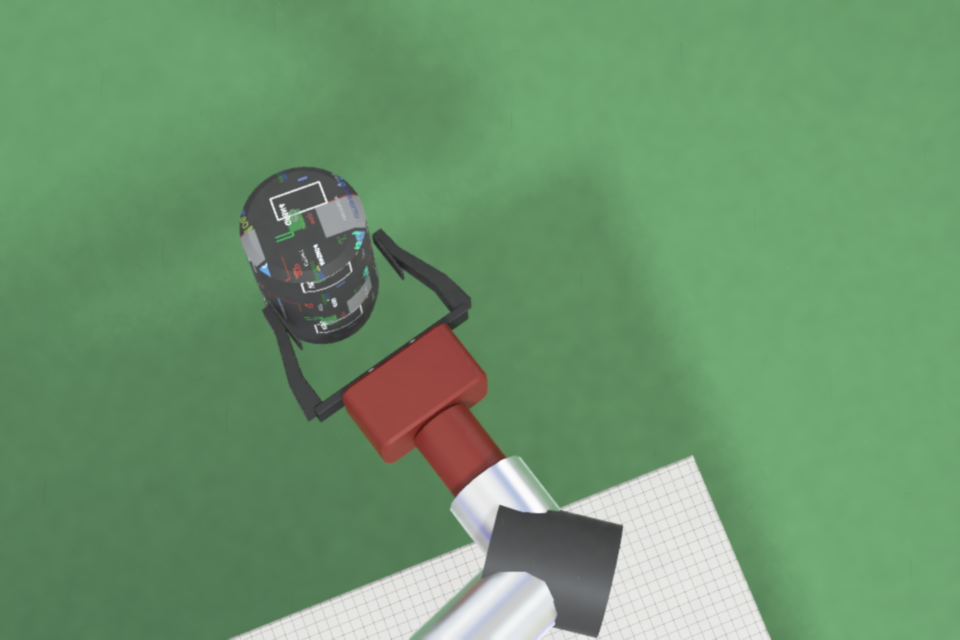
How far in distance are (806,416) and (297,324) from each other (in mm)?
941

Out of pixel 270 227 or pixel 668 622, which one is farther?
pixel 668 622

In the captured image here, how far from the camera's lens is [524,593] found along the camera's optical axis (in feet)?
3.734

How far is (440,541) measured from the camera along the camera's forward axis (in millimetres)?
2028

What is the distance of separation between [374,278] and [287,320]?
0.222 feet

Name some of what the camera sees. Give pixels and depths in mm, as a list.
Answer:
- jar (311,252): 1188 mm

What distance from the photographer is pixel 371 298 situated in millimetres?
1284

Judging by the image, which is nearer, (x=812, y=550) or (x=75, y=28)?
(x=812, y=550)

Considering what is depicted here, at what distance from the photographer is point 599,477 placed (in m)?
2.043

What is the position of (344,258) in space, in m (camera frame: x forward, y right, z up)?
(1.190, -0.089, 0.040)

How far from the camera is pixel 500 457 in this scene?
1.193m

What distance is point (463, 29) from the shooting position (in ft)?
7.093

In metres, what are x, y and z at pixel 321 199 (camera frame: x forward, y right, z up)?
(1.201, -0.105, 0.080)

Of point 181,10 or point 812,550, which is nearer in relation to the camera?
point 812,550

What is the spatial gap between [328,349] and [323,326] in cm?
81.3

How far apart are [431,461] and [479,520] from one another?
0.056 meters

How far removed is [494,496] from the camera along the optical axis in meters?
1.170

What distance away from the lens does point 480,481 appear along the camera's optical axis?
1.174m
